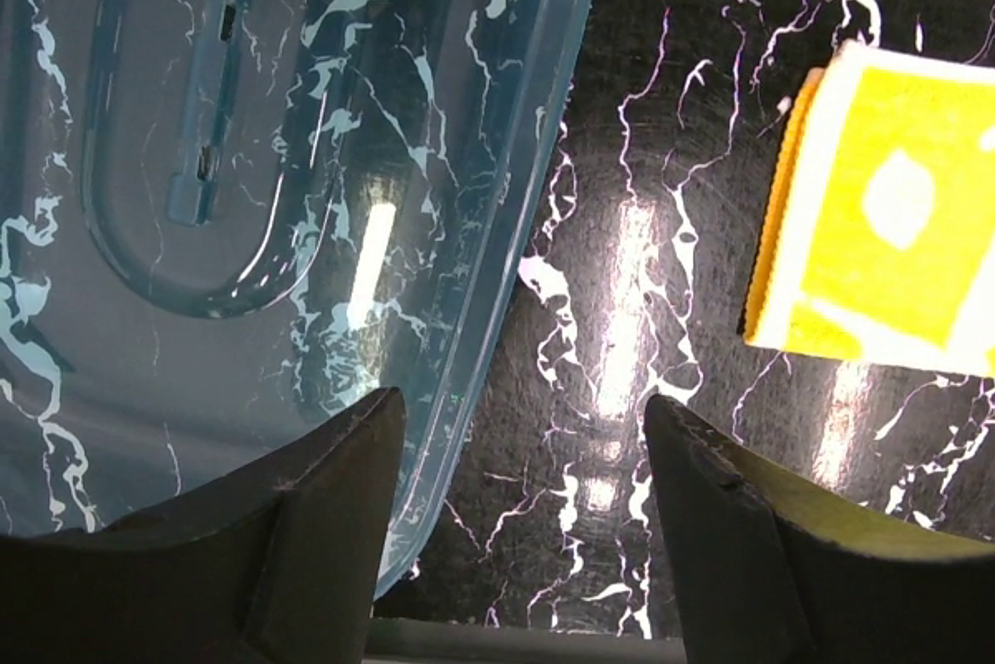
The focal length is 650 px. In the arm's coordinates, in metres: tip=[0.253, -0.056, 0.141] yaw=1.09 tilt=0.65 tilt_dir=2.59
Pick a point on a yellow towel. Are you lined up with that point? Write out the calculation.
Yellow towel: at (912, 244)
Spot straight below the gripper: (513, 303)
Gap right in the image: about 0.169 m
Gap up in the image: about 0.027 m
Image right, in the arm's axes = (cos(yaw), sin(yaw)) = (cos(1.09), sin(1.09)) = (0.462, 0.887)
Image up, in the arm's axes = (-sin(yaw), cos(yaw)) = (-0.887, 0.462)
Move = gap right * image right + gap up * image up = 0.169 * (0.462, 0.887) + 0.027 * (-0.887, 0.462) = (0.054, 0.162) m
New position = tip + move = (0.253, -0.056) + (0.054, 0.162) = (0.307, 0.106) m
Length of the move = sqrt(0.054^2 + 0.162^2) = 0.171 m
Lined up (within 0.02 m)? 0.171 >= 0.02, so no
